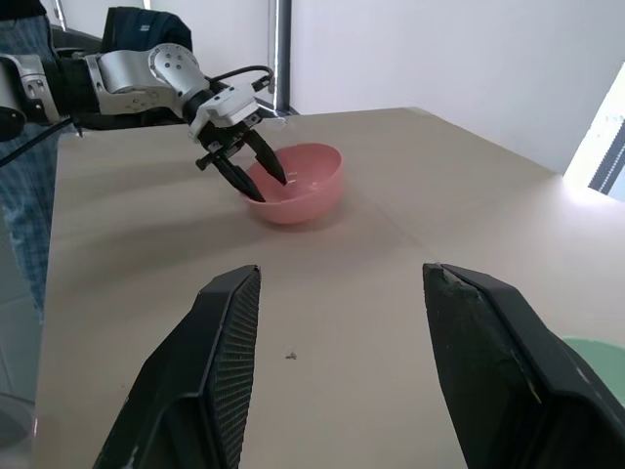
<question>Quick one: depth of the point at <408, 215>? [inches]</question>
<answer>20.3 in.</answer>
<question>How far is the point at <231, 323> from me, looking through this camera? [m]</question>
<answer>0.073 m.</answer>
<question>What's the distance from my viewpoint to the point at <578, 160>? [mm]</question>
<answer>758 mm.</answer>
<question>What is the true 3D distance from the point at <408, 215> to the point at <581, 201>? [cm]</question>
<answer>33.4 cm.</answer>
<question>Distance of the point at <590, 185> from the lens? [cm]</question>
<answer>74.6 cm.</answer>
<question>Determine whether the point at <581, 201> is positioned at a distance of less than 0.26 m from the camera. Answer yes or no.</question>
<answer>No.</answer>
